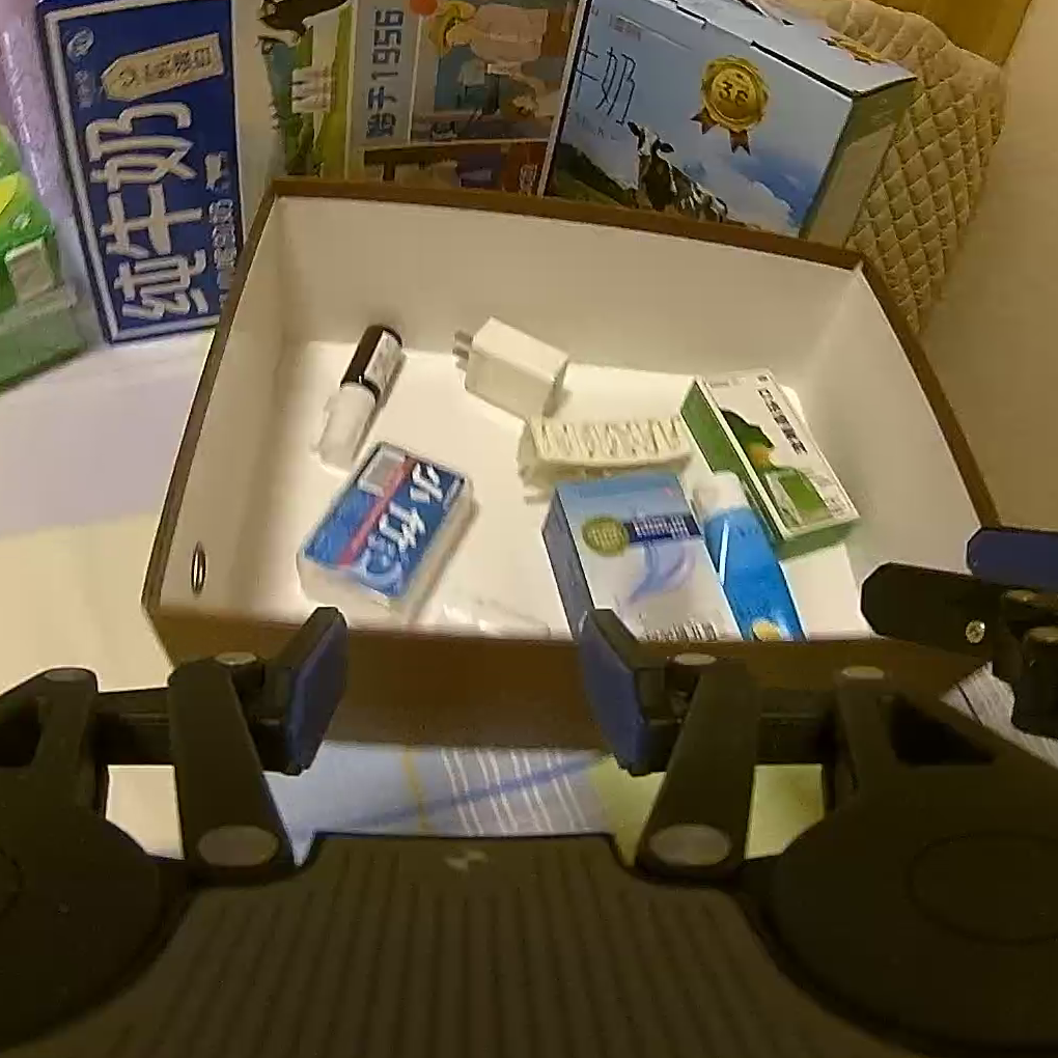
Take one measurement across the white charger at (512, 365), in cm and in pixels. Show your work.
Real size ~ 4.7 cm
Edge pixels: (493, 406), (528, 334)
Size in the image = sqrt((528 - 493)**2 + (406 - 334)**2) = 80 px
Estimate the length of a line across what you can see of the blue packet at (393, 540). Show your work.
Real size ~ 6.0 cm
Edge pixels: (329, 506), (444, 567)
Size in the image = sqrt((444 - 329)**2 + (567 - 506)**2) = 130 px
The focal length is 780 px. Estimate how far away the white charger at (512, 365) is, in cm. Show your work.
Distance = focal length * real size / size in the image = 780 * 4.7 / 80 = 45.8 cm
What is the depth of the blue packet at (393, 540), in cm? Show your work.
Distance = focal length * real size / size in the image = 780 * 6.0 / 130 = 36.0 cm
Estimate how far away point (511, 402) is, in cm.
44.0
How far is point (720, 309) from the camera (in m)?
0.437
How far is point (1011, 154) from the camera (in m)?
0.726
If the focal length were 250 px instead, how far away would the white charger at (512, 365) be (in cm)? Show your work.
Distance = focal length * real size / size in the image = 250 * 4.7 / 80 = 14.7 cm
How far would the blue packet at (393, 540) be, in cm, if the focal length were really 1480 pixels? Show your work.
Distance = focal length * real size / size in the image = 1480 * 6.0 / 130 = 68.3 cm
